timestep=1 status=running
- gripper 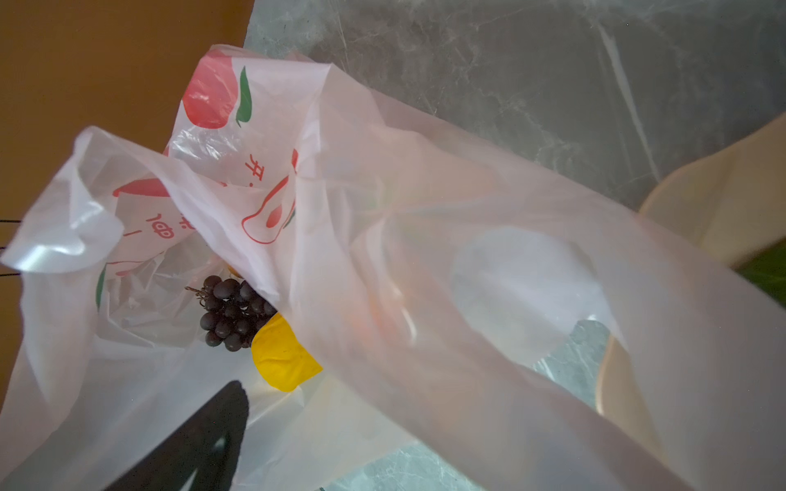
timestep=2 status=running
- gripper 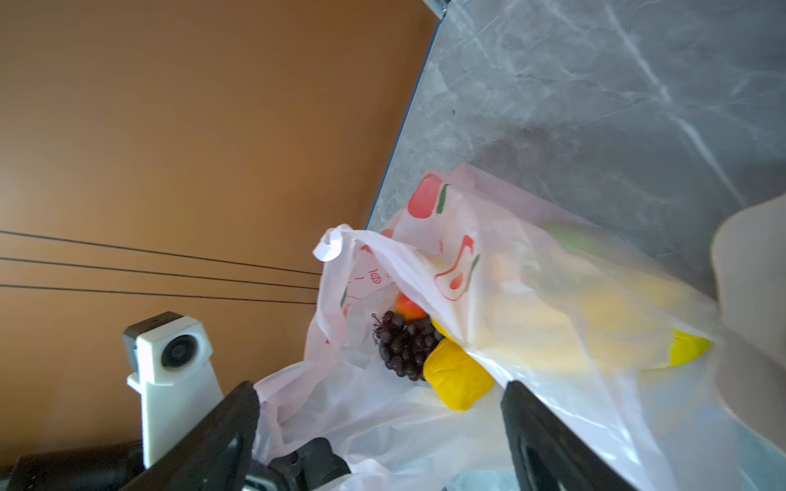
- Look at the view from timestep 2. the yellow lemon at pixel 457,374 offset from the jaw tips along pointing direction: 155 mm
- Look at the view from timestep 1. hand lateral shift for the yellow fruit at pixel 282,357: left by 94 mm
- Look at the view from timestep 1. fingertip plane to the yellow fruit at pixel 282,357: 115 mm
